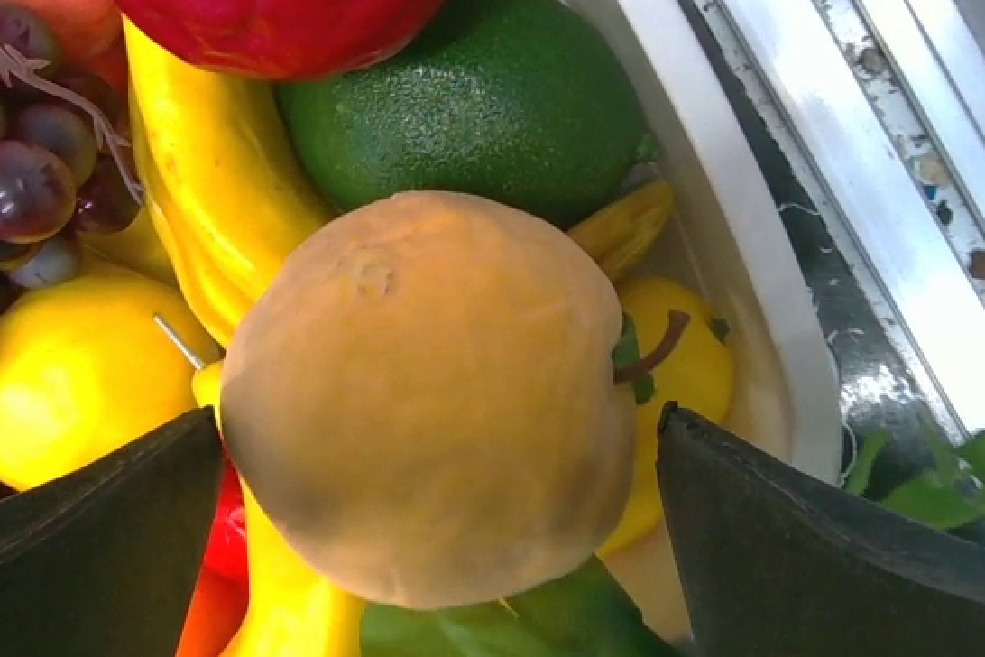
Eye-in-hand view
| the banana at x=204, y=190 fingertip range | 7.7 centimeters. |
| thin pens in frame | No. |
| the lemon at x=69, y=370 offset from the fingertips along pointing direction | 3.5 centimeters. |
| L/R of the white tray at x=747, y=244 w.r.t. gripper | Right. |
